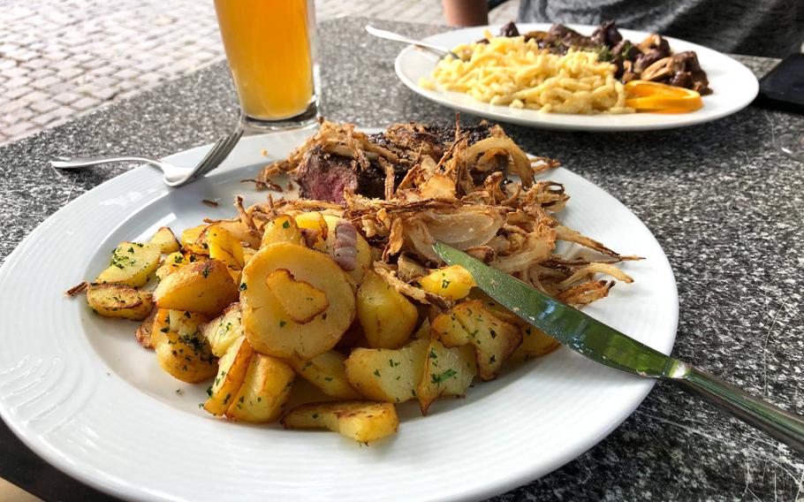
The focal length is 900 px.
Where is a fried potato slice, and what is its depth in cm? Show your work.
Pixel: (346, 419)
Opposite edges: (284, 415), (398, 422)
Size in pixels = sqrt((398 - 284)**2 + (422 - 415)**2) = 114 px
Physical size ~ 4.9 cm
Depth = focal length * physical size / size in pixels = 900 * 4.9 / 114 = 38.7 cm
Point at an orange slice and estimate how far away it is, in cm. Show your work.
Pixel: (661, 97)
Opposite edges: (625, 92), (702, 102)
Size in pixels = sqrt((702 - 625)**2 + (102 - 92)**2) = 78 px
Physical size ~ 5.8 cm
Depth = focal length * physical size / size in pixels = 900 * 5.8 / 78 = 66.9 cm
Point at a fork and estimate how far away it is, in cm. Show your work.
Pixel: (165, 167)
Opposite edges: (52, 165), (231, 151)
Size in pixels = sqrt((231 - 52)**2 + (165 - 151)**2) = 180 px
Physical size ~ 11.4 cm
Depth = focal length * physical size / size in pixels = 900 * 11.4 / 180 = 57.0 cm
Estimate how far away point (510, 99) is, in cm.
68.2
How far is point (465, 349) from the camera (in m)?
0.421
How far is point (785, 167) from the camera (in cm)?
62.5
